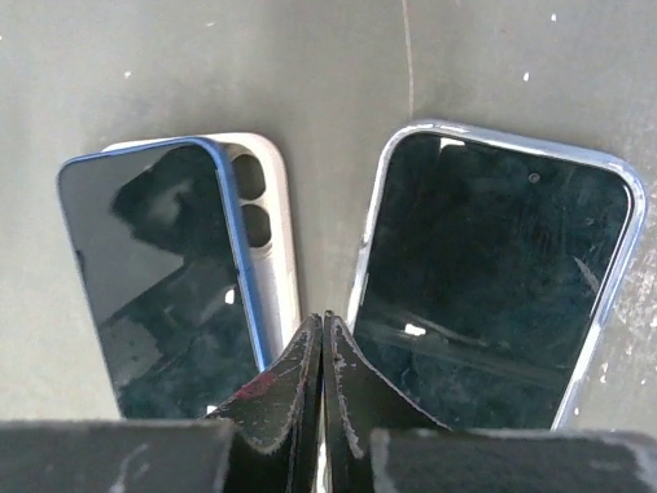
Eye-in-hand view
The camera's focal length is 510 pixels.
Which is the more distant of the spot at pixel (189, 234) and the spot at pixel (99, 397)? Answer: The spot at pixel (99, 397)
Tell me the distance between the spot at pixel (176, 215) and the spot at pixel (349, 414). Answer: 11.5 cm
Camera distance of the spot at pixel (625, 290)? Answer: 15.1 cm
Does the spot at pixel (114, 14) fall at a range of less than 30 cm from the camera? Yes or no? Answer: Yes
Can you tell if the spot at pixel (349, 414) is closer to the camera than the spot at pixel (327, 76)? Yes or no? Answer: Yes
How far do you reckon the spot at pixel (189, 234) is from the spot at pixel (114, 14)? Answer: 8.6 cm
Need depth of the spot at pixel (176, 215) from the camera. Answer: 17.3 cm
